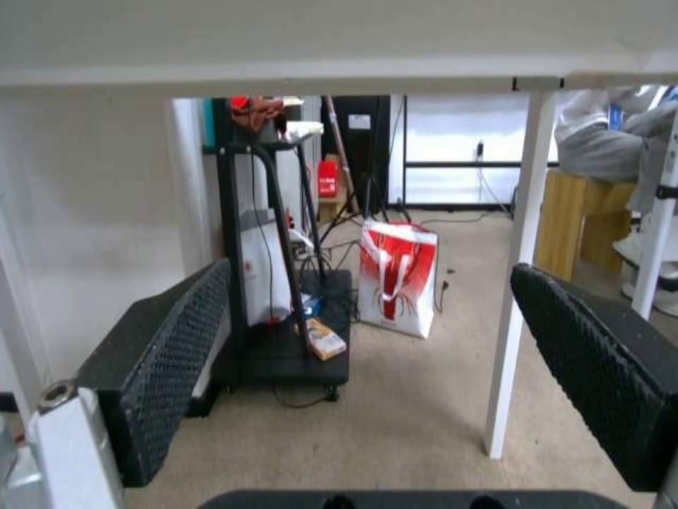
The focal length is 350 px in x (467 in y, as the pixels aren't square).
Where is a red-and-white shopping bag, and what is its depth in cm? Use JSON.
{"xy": [397, 278], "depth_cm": 126.4}
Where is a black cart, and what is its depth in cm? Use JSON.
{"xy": [282, 364], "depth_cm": 104.3}
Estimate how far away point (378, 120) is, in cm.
264.2
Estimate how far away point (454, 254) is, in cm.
202.4
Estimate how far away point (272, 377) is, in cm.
100.3
